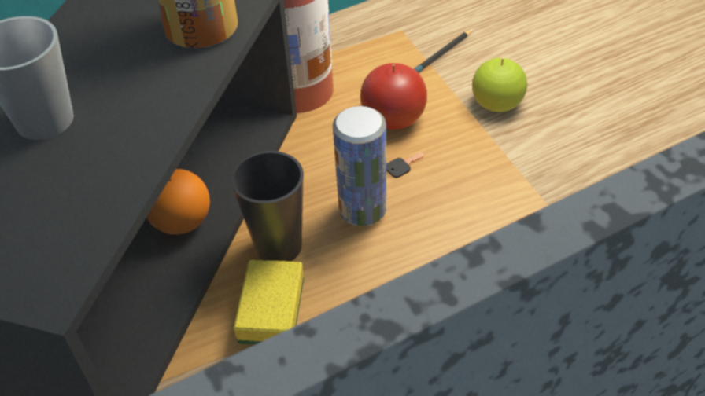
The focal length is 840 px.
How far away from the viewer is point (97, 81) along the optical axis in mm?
808

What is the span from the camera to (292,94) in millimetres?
1009

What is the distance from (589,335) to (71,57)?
66.6 cm

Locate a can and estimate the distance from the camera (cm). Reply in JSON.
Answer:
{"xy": [360, 165], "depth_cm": 84.3}

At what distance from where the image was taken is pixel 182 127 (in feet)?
2.49

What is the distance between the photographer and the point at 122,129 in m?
0.76

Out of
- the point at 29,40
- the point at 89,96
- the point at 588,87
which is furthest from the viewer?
the point at 588,87

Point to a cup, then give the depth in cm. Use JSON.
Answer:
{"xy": [274, 216], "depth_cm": 81.7}

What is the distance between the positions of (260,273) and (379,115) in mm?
199

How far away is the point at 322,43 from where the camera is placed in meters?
0.99

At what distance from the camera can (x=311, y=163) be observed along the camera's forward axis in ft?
3.24

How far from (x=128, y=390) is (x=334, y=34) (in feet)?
1.90

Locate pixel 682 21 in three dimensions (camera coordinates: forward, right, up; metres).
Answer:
(1.145, 0.449, 0.240)

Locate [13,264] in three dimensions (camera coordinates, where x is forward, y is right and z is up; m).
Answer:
(0.660, -0.265, -0.052)

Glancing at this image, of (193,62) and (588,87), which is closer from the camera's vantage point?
(193,62)

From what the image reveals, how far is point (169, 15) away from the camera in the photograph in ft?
2.65

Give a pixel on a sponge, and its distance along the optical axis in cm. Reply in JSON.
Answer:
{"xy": [268, 300], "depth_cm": 82.3}

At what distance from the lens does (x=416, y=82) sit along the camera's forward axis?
979 millimetres

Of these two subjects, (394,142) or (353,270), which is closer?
(353,270)
